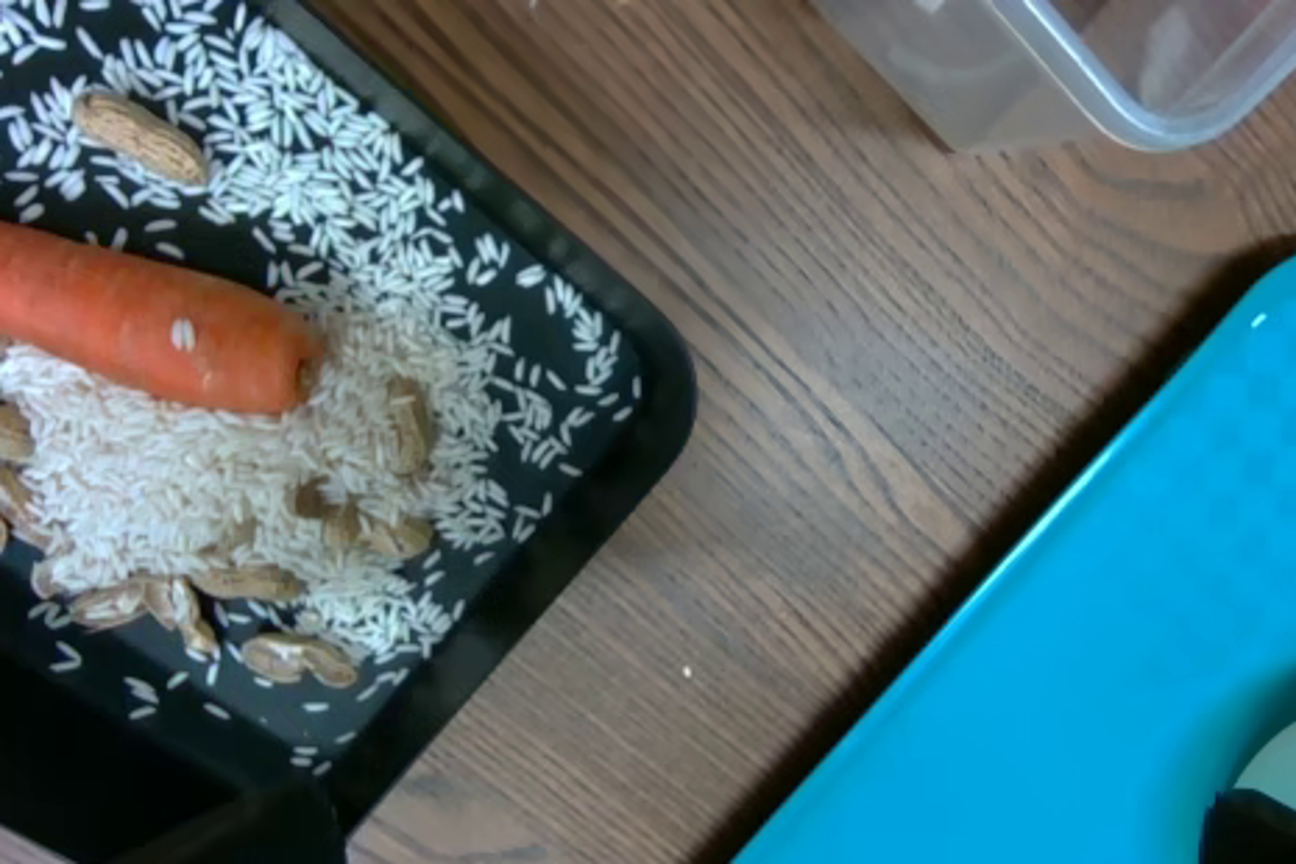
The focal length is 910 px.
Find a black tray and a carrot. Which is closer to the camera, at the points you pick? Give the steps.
Black tray: at (241, 751), depth ≈ 24.8 cm
Carrot: at (110, 307), depth ≈ 19.6 cm
Compare the depths: 19.6 < 24.8
Closer: carrot
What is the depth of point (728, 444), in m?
0.258
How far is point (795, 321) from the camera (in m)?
0.253
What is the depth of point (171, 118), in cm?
21.1
